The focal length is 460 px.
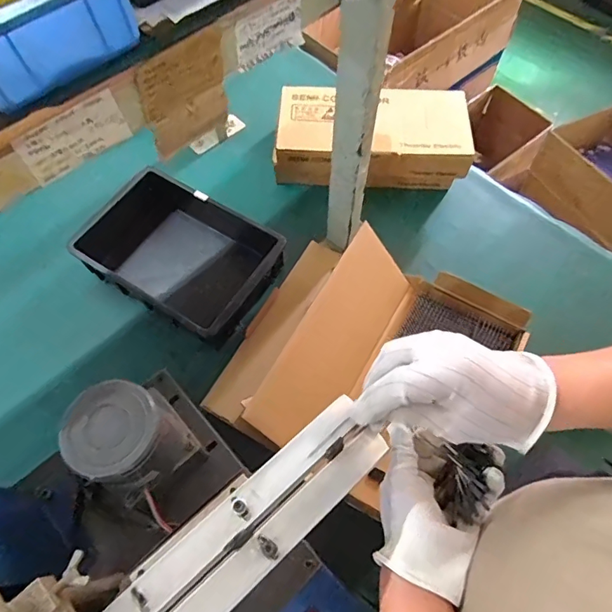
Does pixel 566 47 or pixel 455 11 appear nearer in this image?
pixel 455 11

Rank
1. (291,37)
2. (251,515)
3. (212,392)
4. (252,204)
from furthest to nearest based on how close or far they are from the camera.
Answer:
(252,204), (212,392), (291,37), (251,515)

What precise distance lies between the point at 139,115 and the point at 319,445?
30.9 centimetres

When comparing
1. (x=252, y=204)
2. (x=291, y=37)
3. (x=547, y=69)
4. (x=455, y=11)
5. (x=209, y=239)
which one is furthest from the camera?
(x=547, y=69)

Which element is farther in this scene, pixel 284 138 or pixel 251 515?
pixel 284 138

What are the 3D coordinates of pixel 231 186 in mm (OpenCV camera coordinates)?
(-153, -244, 936)

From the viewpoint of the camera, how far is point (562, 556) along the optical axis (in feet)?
0.945

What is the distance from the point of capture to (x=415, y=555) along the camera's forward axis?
347 millimetres

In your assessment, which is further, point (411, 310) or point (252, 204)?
point (252, 204)

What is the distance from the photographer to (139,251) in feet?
2.645

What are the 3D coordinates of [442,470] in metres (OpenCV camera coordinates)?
(0.119, 0.144, 0.398)

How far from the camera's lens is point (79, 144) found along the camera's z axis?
36.7 cm

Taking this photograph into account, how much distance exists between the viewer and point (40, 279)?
0.884 metres

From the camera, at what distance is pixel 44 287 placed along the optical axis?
34.86 inches

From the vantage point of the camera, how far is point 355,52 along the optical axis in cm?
48.3

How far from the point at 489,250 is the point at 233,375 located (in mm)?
494

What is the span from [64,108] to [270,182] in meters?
0.638

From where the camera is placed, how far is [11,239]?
86.2 centimetres

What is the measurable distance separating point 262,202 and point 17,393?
1.923ft

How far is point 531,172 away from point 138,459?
130.8 centimetres

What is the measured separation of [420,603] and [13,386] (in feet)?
2.611

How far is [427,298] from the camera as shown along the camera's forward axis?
0.726 m

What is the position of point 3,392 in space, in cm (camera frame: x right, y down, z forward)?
(-54.4, 15.6, 82.1)
